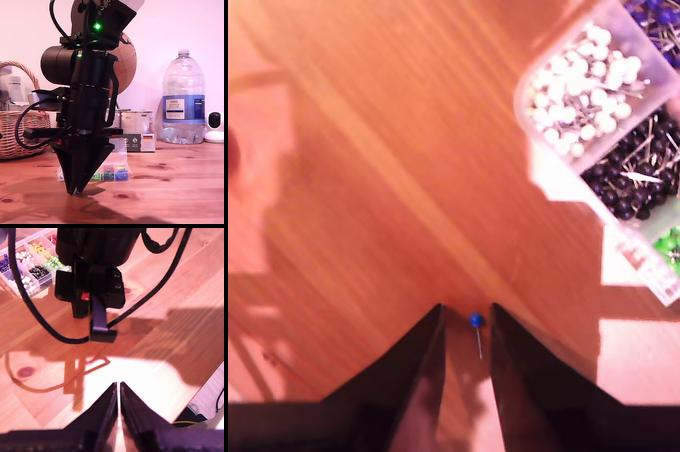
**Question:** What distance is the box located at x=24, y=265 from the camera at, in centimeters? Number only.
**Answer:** 26.2

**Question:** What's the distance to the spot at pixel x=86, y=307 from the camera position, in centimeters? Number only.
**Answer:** 22.8

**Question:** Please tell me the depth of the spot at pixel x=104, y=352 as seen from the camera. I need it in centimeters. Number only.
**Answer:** 24.1

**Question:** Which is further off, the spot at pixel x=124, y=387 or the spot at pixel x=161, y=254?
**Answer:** spot at pixel x=161, y=254

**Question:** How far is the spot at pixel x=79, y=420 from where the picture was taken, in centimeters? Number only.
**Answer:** 8.6

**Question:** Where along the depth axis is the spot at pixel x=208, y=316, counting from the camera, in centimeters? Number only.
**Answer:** 28.7

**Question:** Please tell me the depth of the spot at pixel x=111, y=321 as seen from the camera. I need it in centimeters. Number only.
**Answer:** 23.5

